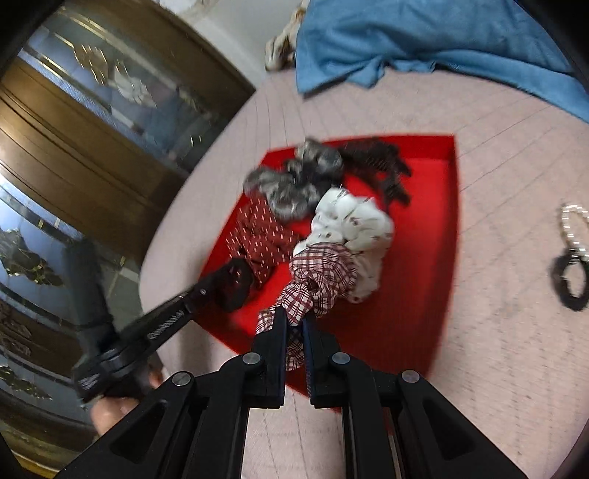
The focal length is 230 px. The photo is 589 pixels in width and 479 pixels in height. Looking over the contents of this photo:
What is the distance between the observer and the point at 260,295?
8.75 inches

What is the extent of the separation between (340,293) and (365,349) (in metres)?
0.050

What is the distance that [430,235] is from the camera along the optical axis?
6.06 inches

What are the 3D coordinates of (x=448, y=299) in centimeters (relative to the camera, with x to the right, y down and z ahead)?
(10.9, 3.1, 12.6)

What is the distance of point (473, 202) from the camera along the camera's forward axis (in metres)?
0.143

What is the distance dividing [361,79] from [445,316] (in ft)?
1.282

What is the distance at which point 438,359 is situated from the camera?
0.384ft

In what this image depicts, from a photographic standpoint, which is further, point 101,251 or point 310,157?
point 101,251

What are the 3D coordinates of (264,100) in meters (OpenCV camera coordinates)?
(-0.073, -0.423, 0.515)

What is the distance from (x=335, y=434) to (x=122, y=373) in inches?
6.04

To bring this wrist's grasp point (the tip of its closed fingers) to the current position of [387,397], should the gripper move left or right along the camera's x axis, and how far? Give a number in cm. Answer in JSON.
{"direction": "right", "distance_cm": 3.2}

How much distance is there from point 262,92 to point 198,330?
66.5 cm

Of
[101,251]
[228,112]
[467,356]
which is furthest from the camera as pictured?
[228,112]

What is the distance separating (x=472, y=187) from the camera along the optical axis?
0.486 feet

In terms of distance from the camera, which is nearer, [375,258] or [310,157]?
[375,258]

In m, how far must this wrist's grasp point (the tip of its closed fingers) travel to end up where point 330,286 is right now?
0.028

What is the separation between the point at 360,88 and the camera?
30.7 centimetres

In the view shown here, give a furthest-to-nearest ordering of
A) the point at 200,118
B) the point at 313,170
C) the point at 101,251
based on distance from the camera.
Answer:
1. the point at 200,118
2. the point at 101,251
3. the point at 313,170

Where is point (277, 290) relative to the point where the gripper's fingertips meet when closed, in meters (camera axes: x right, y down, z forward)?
(-0.013, -0.002, 0.084)

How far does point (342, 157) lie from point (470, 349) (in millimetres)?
192

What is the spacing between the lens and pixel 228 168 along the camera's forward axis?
1.395ft

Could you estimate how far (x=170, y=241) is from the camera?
0.447 m

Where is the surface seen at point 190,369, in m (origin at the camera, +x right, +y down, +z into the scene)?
(-0.127, 0.145, 0.238)

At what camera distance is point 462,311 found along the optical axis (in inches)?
4.78

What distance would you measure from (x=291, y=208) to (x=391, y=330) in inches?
5.02

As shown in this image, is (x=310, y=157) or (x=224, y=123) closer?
(x=310, y=157)

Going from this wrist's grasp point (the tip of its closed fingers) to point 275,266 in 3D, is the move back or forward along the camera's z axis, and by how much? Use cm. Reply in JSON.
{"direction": "forward", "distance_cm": 9.1}
